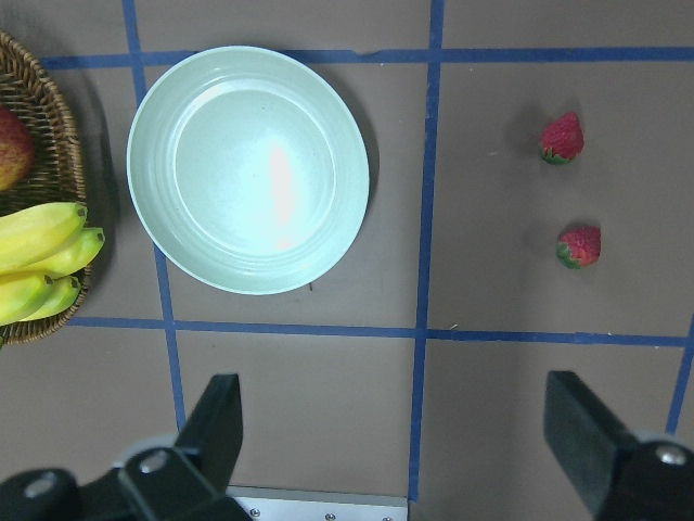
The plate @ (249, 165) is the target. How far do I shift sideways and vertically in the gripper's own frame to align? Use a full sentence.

Aligning the claw with the plate @ (249, 165) in the gripper's own frame takes 10.5 cm left and 6.0 cm up.

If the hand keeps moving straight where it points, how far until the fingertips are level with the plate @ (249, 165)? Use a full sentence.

The gripper's remaining advance to be level with the plate @ (249, 165) is 27.5 cm.

